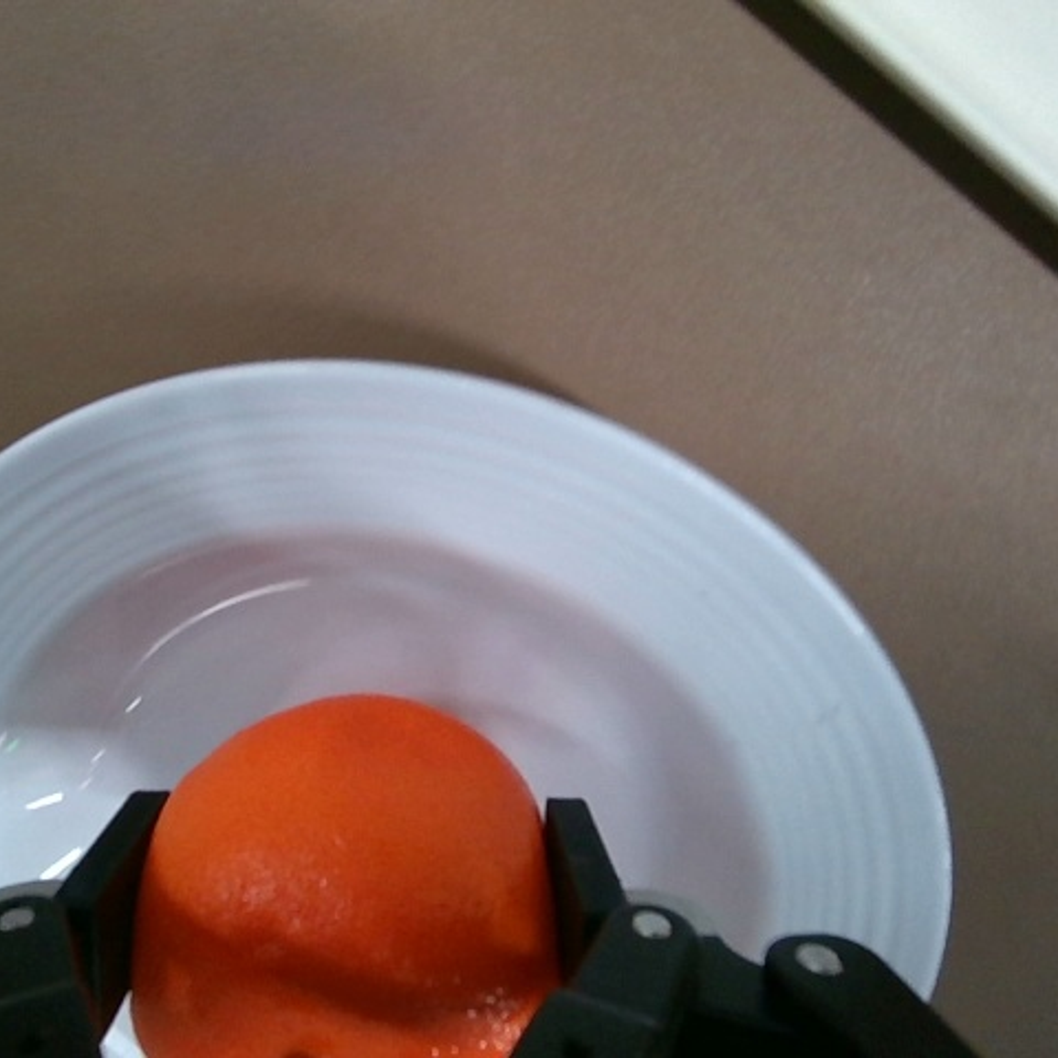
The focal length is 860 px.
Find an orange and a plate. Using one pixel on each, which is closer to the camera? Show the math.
Orange: pixel (349, 902), depth ≈ 12.3 cm
Plate: pixel (217, 549), depth ≈ 16.5 cm
Depths: 12.3 < 16.5
Closer to the camera: orange
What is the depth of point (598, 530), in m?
0.15
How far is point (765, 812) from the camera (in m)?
0.16
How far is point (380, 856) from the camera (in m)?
0.13
